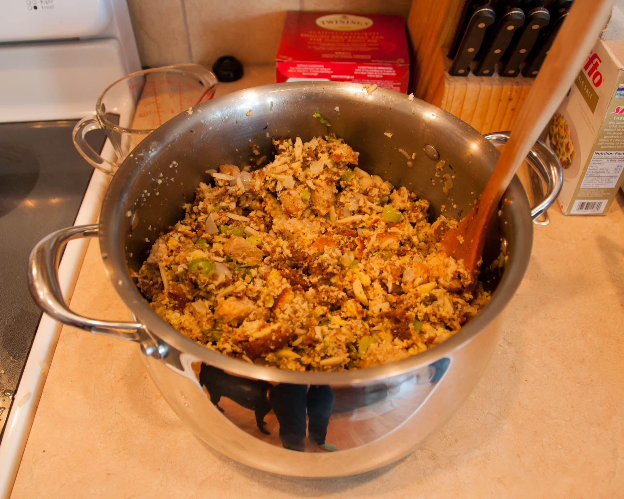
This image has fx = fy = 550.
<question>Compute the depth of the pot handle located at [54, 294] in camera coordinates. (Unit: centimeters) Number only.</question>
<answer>29.6</answer>
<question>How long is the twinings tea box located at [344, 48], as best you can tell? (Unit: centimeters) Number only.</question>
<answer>13.5</answer>
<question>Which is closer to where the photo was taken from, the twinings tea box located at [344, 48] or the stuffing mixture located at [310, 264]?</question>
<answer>stuffing mixture</answer>
